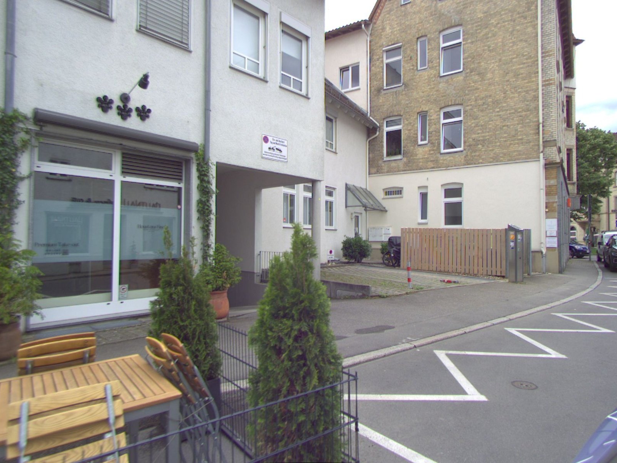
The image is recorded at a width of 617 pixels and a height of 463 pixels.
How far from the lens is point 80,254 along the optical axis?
6.06 m

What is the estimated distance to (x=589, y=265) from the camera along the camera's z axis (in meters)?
17.9

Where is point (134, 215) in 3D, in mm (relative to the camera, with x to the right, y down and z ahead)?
(-3067, -279, 6783)

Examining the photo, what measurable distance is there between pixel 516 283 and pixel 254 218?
7878mm

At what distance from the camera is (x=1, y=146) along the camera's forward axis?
5096 millimetres

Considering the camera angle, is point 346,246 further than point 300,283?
Yes

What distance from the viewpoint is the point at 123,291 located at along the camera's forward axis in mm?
6580

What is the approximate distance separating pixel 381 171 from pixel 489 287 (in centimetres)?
962

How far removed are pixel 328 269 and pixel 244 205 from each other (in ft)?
11.5

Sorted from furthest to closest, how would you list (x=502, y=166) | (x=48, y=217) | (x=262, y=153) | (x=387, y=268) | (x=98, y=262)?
(x=502, y=166), (x=387, y=268), (x=262, y=153), (x=98, y=262), (x=48, y=217)

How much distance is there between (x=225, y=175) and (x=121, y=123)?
6265 mm

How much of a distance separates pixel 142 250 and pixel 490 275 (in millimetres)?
10504

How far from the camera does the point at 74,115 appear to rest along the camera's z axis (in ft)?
19.1

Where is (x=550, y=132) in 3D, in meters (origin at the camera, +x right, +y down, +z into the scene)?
(9.36, -3.69, 14.62)

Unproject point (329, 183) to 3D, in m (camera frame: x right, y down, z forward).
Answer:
(0.88, -1.91, 15.87)

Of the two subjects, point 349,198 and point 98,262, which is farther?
point 349,198

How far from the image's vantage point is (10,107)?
5171mm

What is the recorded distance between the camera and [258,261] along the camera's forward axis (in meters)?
11.6

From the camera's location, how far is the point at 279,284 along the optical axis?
10.8m

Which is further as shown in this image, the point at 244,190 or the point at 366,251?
the point at 366,251

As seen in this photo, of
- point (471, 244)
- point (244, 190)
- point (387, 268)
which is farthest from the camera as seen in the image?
point (387, 268)

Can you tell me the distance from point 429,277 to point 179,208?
7.76 meters

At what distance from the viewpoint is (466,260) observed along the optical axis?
13104 millimetres
